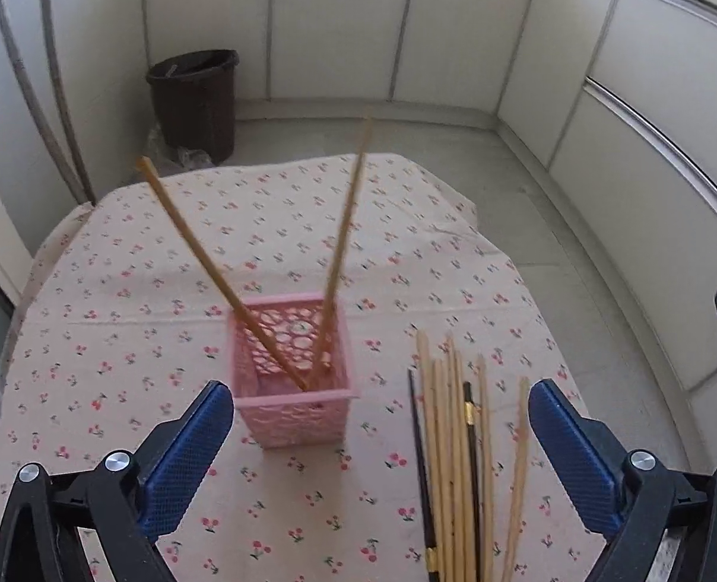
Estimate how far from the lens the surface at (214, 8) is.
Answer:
Estimated at 75.9 cm.
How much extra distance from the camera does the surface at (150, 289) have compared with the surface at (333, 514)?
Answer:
The surface at (150, 289) is farther by 10.8 cm.
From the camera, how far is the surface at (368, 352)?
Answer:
I'd say 33.0 cm.
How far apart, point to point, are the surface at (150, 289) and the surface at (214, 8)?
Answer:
About 93.0 cm apart.
